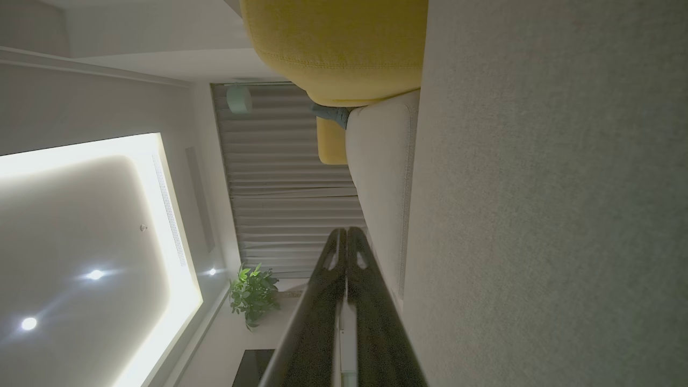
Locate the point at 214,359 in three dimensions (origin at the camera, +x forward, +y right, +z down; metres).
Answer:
(3.006, -1.489, 1.658)

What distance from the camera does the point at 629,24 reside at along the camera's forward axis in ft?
0.328

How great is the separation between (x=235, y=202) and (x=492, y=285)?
13.763 feet

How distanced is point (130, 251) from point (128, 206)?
0.471 meters

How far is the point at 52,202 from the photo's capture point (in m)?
1.938

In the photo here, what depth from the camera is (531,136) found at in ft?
0.510

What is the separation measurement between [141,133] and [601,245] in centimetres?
346.2

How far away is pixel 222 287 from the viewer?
4.151 meters

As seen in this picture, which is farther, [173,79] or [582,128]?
[173,79]

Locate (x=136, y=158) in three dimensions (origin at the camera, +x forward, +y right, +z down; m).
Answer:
(2.786, -2.222, -0.604)

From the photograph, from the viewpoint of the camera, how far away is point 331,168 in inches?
151.24

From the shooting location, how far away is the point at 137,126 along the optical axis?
2.600 m

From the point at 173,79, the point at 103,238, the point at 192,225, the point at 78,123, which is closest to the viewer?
the point at 78,123

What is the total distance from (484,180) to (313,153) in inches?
146.01

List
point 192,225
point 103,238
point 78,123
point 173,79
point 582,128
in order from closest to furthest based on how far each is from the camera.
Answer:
point 582,128
point 78,123
point 103,238
point 173,79
point 192,225

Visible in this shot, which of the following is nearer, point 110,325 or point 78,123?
point 78,123

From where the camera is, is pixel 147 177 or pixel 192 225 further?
pixel 192 225

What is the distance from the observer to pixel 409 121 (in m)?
0.588

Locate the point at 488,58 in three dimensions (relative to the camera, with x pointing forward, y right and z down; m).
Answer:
(0.193, 0.107, -0.116)

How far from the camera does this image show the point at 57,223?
6.475ft

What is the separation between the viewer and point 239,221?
13.421 feet

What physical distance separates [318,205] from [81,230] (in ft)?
8.606

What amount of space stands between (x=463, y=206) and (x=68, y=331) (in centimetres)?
309.0
